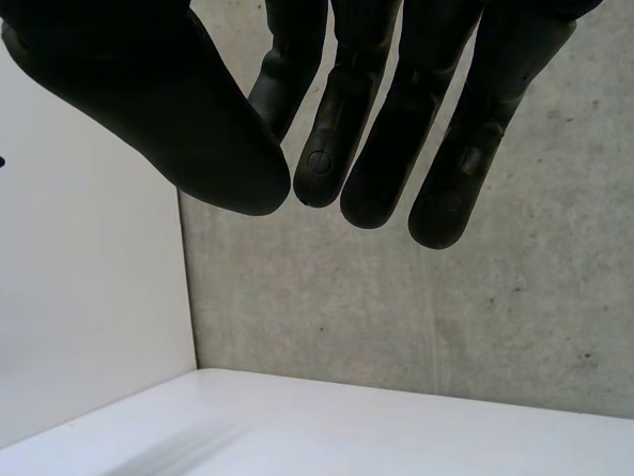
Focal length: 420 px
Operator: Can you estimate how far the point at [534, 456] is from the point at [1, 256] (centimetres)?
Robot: approximately 79.9 cm
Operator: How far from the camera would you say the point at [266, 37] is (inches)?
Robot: approximately 32.4 in
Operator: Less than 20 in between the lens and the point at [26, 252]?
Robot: no
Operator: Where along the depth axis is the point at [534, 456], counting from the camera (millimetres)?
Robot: approximately 477 mm
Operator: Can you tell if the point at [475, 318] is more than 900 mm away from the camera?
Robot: no
